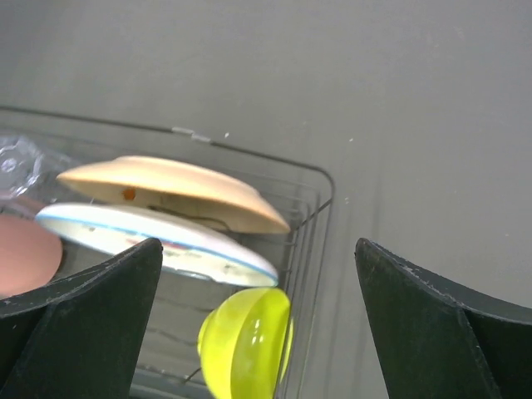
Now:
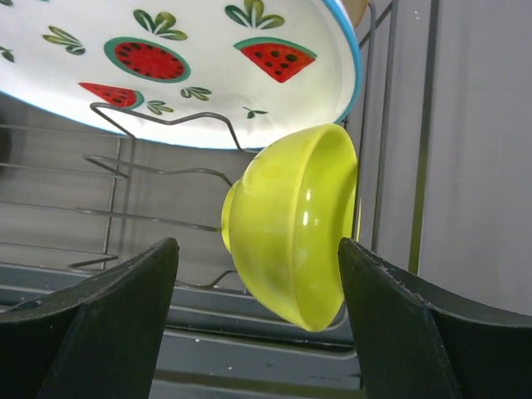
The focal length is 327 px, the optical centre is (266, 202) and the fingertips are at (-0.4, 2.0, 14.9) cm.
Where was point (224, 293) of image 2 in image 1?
[196, 385]
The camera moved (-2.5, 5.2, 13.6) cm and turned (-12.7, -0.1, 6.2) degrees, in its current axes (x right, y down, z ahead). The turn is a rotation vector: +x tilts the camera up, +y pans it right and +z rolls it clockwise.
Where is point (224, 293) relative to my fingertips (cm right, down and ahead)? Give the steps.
In image 1: (196, 385)
Lens distortion: small, but the parallax is too slight for a reliable depth
Depth ≈ 25.8 cm
Right of the camera = (x - centre x) * depth / focal length = (224 - 266) * 25.8 / 327 = -3.3 cm
Down from the camera = (y - centre y) * depth / focal length = (293 - 202) * 25.8 / 327 = 7.2 cm
From the fingertips = (right, down, depth) - fingertips = (-3.3, 7.2, 25.8) - (-0.4, 2.0, 14.9) = (-2.9, 5.2, 10.9) cm
Between the fingers? no
